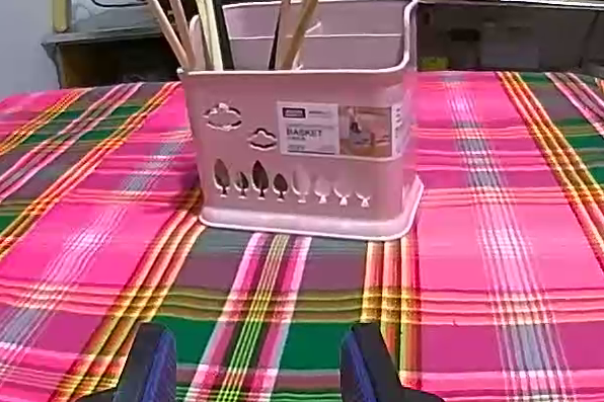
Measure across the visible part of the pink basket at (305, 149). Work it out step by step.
True size ≈ 14.3 cm
Edge pixels: (190, 123), (412, 116)
Size in pixels = √((412 − 190)² + (123 − 116)²) = 222 px
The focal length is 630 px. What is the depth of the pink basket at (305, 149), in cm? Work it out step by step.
Distance from the camera = focal length × true size / size in pixels = 630 × 14.3 / 222 = 40.6 cm
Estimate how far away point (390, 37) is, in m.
0.379
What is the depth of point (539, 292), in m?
0.311
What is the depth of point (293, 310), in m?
0.328
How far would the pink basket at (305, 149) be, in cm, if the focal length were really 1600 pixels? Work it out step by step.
Distance from the camera = focal length × true size / size in pixels = 1600 × 14.3 / 222 = 103.1 cm
